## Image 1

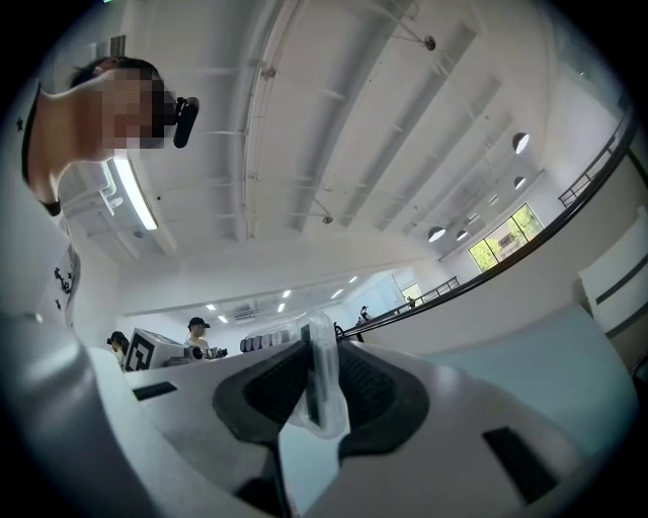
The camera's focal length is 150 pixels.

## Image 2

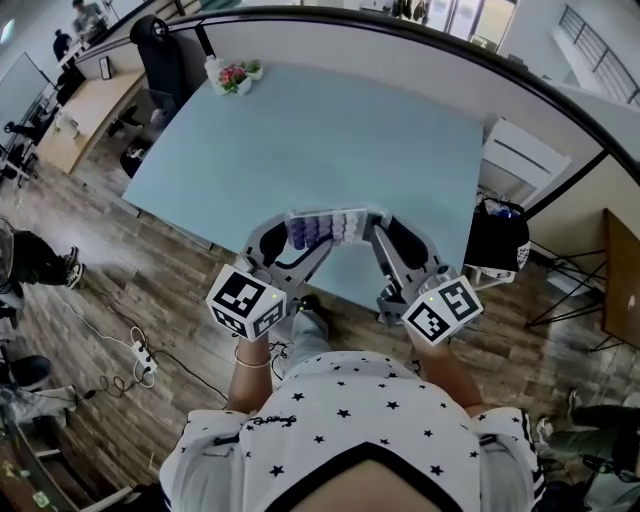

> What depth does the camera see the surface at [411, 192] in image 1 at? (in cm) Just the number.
386
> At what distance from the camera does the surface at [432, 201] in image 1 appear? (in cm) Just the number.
442
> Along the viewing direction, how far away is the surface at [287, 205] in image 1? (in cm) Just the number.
304
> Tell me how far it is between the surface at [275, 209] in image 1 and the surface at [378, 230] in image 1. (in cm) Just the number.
355
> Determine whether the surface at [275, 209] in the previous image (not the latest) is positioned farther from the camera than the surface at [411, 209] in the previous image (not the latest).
no
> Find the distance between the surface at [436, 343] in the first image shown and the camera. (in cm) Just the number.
63
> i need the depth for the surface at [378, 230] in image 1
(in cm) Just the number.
505
